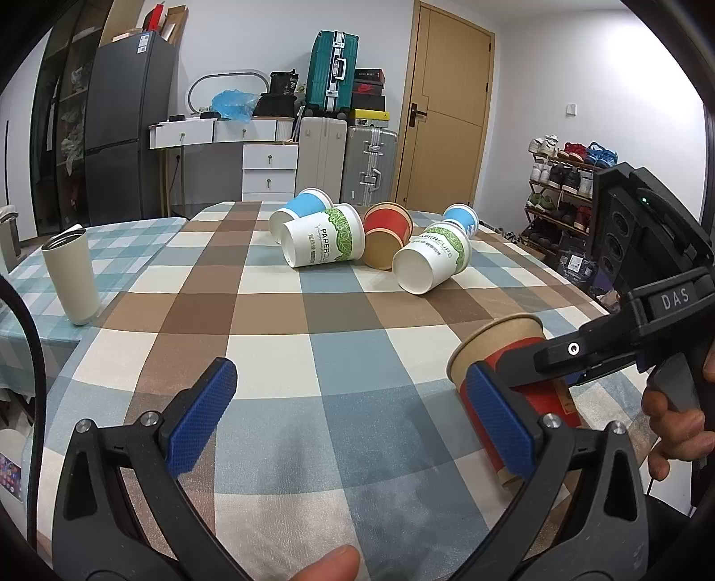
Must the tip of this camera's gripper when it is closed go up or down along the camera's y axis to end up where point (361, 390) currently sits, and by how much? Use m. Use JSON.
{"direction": "down", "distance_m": 0.040}

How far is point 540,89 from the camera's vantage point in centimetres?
165.3

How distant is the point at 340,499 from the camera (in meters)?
0.119

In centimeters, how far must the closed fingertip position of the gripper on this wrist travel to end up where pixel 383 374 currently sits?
9.1

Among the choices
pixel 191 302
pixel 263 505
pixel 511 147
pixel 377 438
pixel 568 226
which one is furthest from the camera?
pixel 511 147

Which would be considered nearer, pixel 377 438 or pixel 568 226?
pixel 377 438

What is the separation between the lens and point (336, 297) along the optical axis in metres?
0.306

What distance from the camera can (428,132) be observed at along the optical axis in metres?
2.301

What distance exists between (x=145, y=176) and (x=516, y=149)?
3.361 metres

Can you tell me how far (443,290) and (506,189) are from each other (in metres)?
2.868

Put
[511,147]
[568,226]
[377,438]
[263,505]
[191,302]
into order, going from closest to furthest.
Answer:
[263,505]
[377,438]
[191,302]
[568,226]
[511,147]

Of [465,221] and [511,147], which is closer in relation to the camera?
[465,221]

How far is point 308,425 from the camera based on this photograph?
163 mm

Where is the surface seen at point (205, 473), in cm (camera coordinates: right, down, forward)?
(-8.5, 10.6, 11.6)

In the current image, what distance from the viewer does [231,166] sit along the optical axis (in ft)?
6.255

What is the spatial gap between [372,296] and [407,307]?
4.1cm

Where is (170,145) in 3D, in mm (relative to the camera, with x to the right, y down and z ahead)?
(-1335, -1059, 1471)

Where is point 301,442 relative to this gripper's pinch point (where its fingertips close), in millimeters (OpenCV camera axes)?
(-32, 60, 20)

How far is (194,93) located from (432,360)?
2.478m

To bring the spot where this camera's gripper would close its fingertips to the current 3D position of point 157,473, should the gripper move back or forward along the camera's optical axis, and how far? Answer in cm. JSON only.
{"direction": "back", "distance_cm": 9.0}

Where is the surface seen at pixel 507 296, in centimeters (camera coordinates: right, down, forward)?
(22.6, 0.9, 35.7)

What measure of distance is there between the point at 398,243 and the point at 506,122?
3046mm

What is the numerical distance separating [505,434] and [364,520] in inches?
3.88

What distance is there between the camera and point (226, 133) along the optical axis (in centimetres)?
161.9

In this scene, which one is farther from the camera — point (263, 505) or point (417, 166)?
point (417, 166)

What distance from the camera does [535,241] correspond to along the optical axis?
2.002m

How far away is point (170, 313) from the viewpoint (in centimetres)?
24.4
